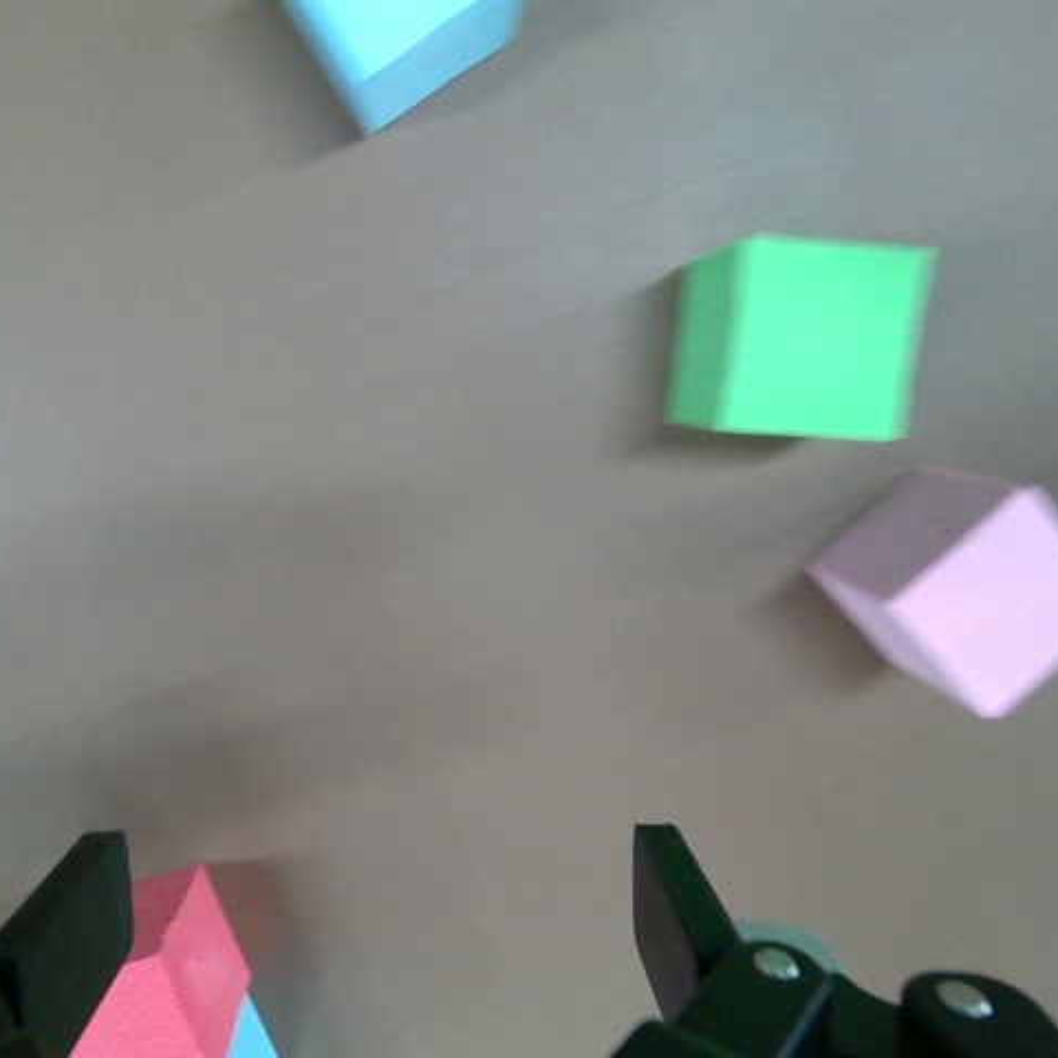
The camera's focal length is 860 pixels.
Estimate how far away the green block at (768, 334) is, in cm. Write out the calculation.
True size: about 7.9 cm
Endpoints: (680, 327), (915, 347)
Apparent size = sqrt((915 - 680)^2 + (347 - 327)^2) = 236 px
Depth = focal length * true size / apparent size = 860 * 7.9 / 236 = 28.8 cm
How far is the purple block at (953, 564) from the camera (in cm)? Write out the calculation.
True size: about 8.3 cm
Endpoints: (892, 494), (1051, 675)
Apparent size = sqrt((1051 - 892)^2 + (675 - 494)^2) = 241 px
Depth = focal length * true size / apparent size = 860 * 8.3 / 241 = 29.6 cm
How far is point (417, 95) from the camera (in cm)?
30.5
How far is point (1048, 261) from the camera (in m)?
0.330
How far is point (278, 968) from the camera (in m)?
0.379
